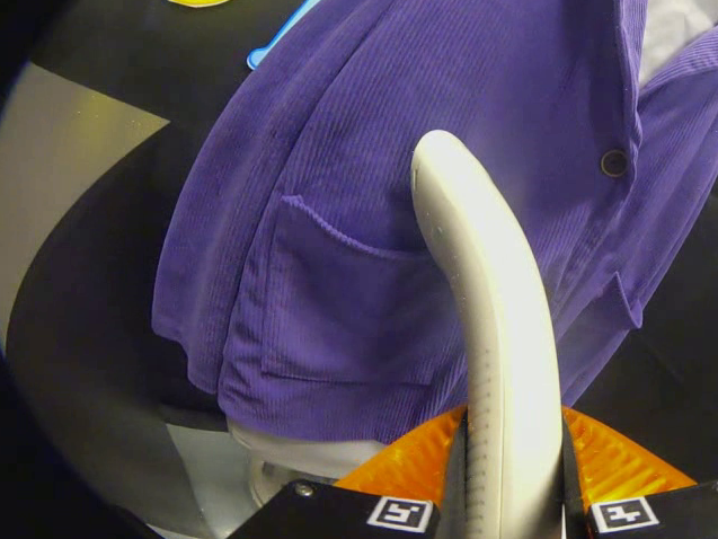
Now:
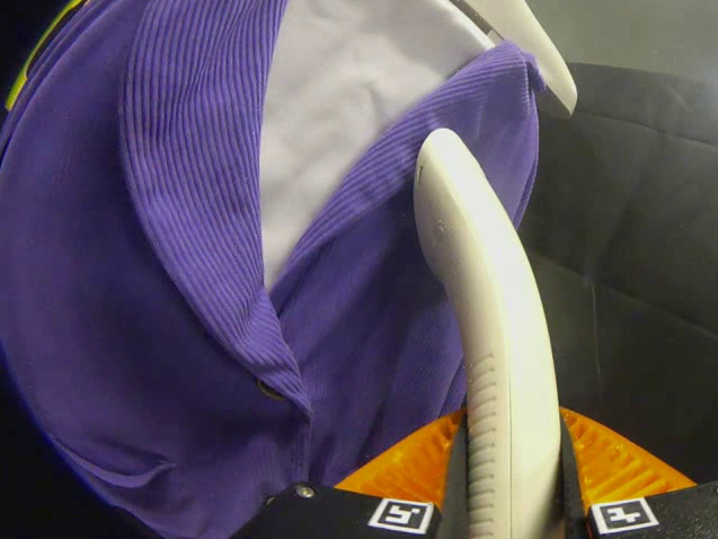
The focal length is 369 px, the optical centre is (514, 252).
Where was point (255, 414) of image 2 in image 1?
[595, 182]
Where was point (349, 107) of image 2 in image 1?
[676, 24]
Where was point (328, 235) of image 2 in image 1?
[675, 82]
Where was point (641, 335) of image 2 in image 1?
out of view
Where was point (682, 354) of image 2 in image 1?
out of view
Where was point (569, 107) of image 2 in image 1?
out of view
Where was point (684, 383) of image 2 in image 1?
out of view
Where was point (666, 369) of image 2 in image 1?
out of view
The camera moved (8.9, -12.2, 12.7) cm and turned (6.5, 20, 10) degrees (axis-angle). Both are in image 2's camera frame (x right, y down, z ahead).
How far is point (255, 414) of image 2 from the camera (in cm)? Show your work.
Match in image 1: (595, 182)
Lens distortion: too large to triangulate
Depth ~ 13.4 cm
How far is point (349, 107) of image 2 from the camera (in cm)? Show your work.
Match in image 1: (676, 24)
Lens distortion: too large to triangulate
Depth ~ 15.5 cm
